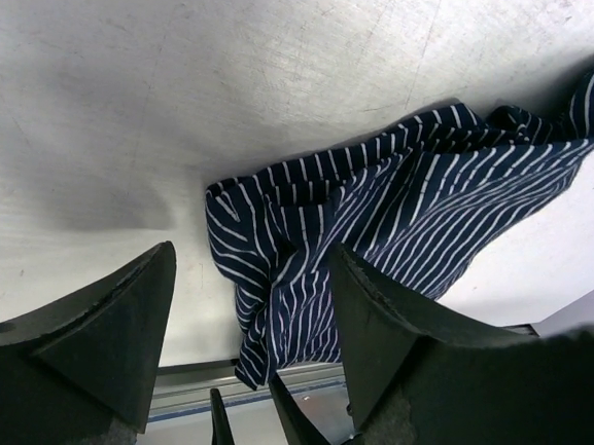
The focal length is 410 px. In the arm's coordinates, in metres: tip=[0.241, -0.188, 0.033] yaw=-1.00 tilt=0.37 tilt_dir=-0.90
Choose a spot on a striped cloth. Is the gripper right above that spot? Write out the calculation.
Striped cloth: at (420, 195)
Spot straight below the gripper: (243, 225)
Error right in the picture ≈ 0.072 m
Error up in the picture ≈ 0.001 m
Picture right, in the arm's axes = (cos(yaw), sin(yaw)) = (cos(-1.00), sin(-1.00)) = (0.540, -0.841)
Picture up, in the arm's axes = (-sin(yaw), cos(yaw)) = (0.841, 0.540)
Move = error right * picture right + error up * picture up = 0.072 * (0.540, -0.841) + 0.001 * (0.841, 0.540) = (0.040, -0.060) m
Target = tip + move = (0.241, -0.188) + (0.040, -0.060) = (0.281, -0.248) m
Length of the move = sqrt(0.040^2 + (-0.060)^2) = 0.072 m
Lined up (within 0.02 m)? 0.072 >= 0.02, so no
